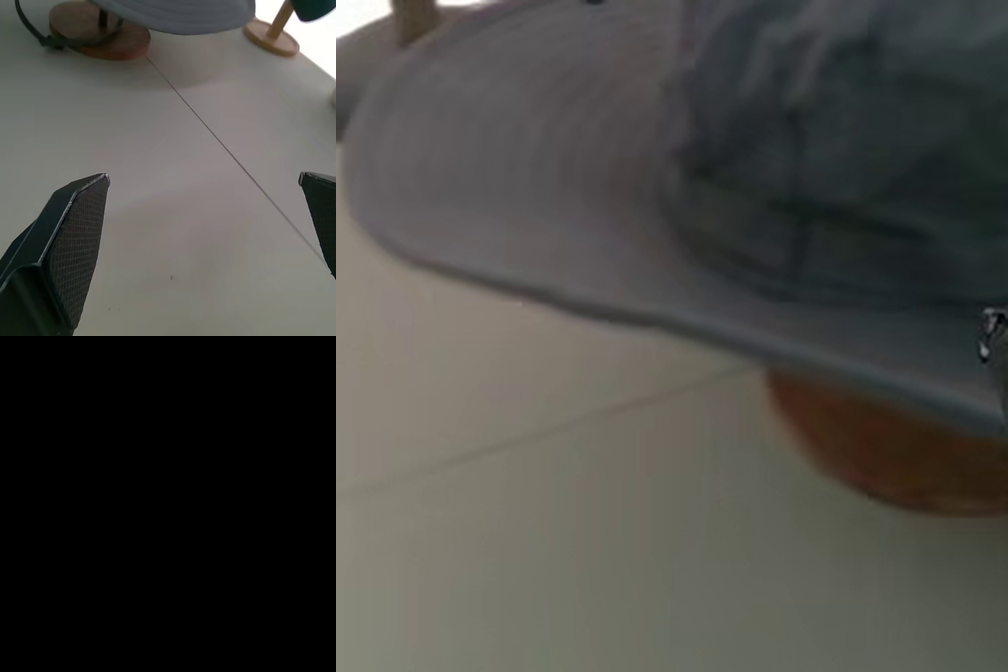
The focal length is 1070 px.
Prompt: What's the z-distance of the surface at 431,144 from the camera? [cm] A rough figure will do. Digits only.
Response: 29

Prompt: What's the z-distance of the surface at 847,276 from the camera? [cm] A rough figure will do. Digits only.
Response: 25

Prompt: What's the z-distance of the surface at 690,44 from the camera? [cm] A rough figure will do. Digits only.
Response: 26

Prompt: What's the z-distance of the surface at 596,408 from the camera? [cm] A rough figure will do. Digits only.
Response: 40

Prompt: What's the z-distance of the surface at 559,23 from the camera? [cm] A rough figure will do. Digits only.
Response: 34

